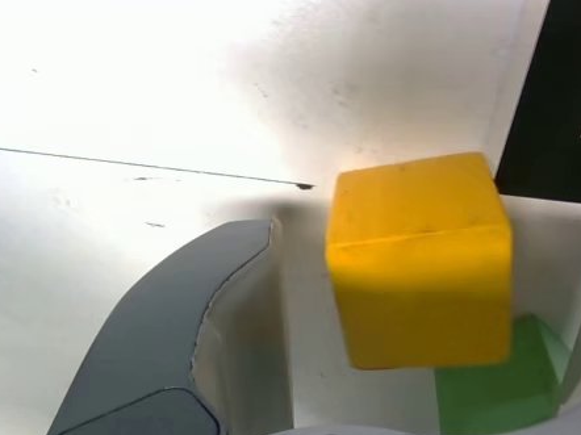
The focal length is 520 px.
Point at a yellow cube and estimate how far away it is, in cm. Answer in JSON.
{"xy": [422, 258], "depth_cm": 10.9}
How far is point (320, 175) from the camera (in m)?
0.145
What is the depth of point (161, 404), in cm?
7.4
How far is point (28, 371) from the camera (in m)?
0.223
